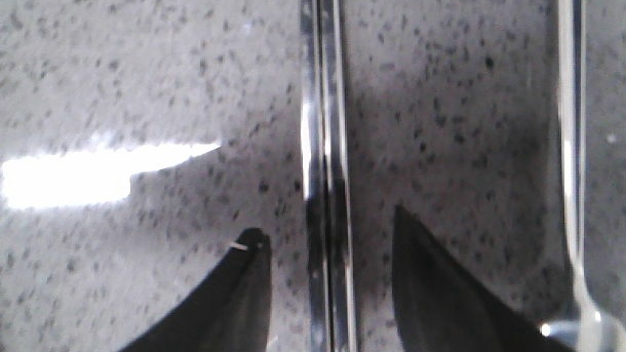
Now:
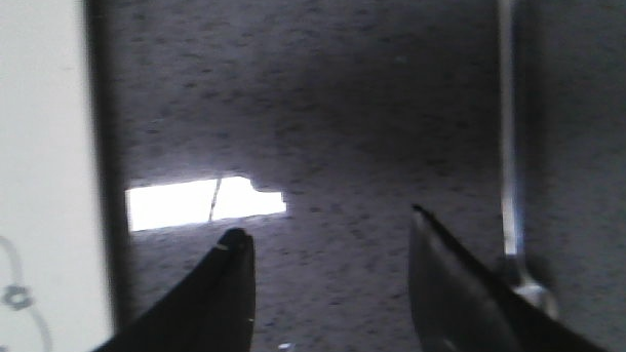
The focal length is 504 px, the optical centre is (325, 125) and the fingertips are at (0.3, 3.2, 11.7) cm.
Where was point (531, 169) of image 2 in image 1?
[595, 136]
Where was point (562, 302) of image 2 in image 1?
out of view
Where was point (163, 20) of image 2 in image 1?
out of view
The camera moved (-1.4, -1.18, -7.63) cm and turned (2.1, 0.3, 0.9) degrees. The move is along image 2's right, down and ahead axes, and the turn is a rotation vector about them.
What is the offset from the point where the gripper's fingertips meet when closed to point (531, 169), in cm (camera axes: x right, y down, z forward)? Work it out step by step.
Same point in image 1: (595, 136)
Lens distortion: small
Corrected for the turn = (595, 136) rotated by (-2.1, -0.3, -0.9) degrees = (592, 150)
Parallax in x = 592 - 531 = 61 px
Pixels from centre = 592 - 325 = 267 px
Depth = (focal length * move right - pixels from centre * move ahead) / parallax = (504 * (-1.4) - 267 * (-7.63)) / 61 = (-705.6 - (-2037.21)) / 61 = 1331.61 / 61 = 21.8 cm
Right of the camera = (x - centre x) * depth / focal length = (531 - 325) * 21.8 / 504 = 8.9 cm
Down from the camera = (y - centre y) * depth / focal length = (169 - 125) * 21.8 / 504 = 1.9 cm
Offset = (right, down, depth) - fingertips = (8.9, 1.9, 21.8) - (0.3, 3.2, 11.7) = (8.6, -1.3, 10.1) cm
Between the fingers? no
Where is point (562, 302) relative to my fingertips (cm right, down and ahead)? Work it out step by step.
Same point in image 1: out of view, so can't triangulate
Estimated depth: about 21.7 cm
Right of the camera: about 10.1 cm
Down from the camera: about 7.5 cm
Offset = (right, down, depth) - fingertips = (10.1, 7.5, 21.7) - (0.3, 3.2, 11.7) = (9.8, 4.3, 10.0) cm
Between the fingers? no
